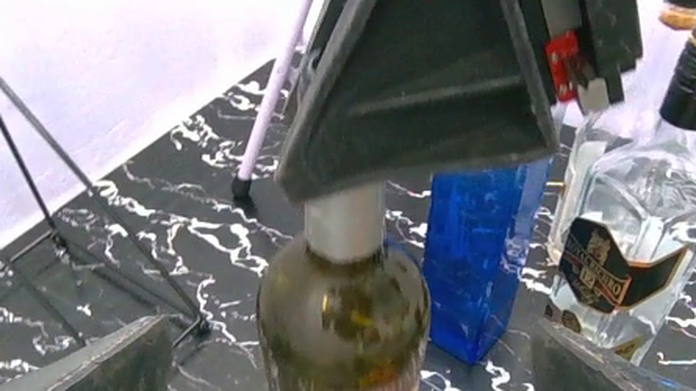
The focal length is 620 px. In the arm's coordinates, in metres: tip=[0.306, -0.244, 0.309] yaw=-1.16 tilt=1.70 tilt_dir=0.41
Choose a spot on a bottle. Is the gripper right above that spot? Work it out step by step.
Bottle: at (652, 205)
Spot straight below the gripper: below the picture
Error right in the picture ≈ 0.168 m
Error up in the picture ≈ 0.172 m
Picture right, in the arm's axes = (cos(yaw), sin(yaw)) = (cos(-1.16), sin(-1.16)) = (0.399, -0.917)
Picture up, in the arm's axes = (-sin(yaw), cos(yaw)) = (0.917, 0.399)
Move = error right * picture right + error up * picture up = 0.168 * (0.399, -0.917) + 0.172 * (0.917, 0.399) = (0.225, -0.085) m
Target = tip + move = (0.306, -0.244) + (0.225, -0.085) = (0.531, -0.329) m
Length of the move = sqrt(0.225^2 + (-0.085)^2) = 0.241 m
Lined up (within 0.02 m)? 0.241 >= 0.02, so no
